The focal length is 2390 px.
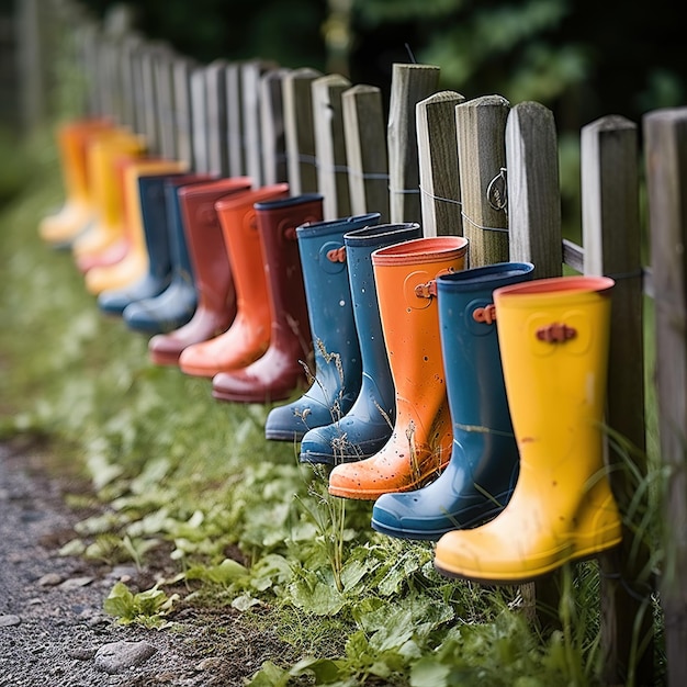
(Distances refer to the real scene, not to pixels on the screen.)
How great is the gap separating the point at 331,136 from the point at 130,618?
5.80 ft

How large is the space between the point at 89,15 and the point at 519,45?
373 cm

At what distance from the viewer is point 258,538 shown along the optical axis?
644 cm

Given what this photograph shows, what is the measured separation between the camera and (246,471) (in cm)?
722

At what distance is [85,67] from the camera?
17125 millimetres

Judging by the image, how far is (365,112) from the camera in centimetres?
643

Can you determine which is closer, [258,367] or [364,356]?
[364,356]

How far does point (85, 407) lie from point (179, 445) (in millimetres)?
1586

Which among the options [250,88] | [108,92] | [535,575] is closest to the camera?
[535,575]

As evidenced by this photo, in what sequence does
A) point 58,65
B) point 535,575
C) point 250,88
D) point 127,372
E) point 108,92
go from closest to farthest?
point 535,575 < point 250,88 < point 127,372 < point 108,92 < point 58,65

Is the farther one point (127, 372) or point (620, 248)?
point (127, 372)

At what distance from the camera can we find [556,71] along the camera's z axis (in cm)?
1597

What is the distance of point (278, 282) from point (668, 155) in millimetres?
2594

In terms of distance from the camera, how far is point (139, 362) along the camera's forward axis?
32.9ft

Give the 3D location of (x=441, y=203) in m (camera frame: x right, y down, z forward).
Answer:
(0.23, -0.33, 5.65)

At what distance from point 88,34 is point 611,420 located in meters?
12.5

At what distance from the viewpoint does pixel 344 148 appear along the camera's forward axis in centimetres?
702

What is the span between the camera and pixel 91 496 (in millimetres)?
8000

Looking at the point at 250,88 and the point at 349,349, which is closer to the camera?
the point at 349,349

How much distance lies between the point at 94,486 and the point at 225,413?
1.86 ft

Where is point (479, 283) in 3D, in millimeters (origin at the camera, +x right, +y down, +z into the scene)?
(260, -115, 4582)

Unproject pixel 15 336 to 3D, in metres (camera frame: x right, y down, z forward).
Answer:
(-1.77, -0.04, 12.94)

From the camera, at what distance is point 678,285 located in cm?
402
